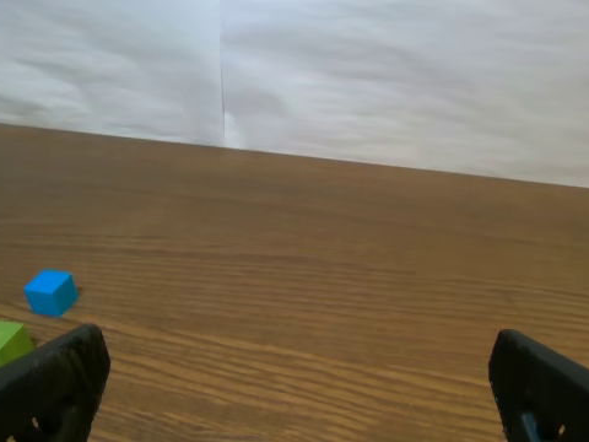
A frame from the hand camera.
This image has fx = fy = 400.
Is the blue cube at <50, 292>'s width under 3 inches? Yes
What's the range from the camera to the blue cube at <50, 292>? 12.6 inches
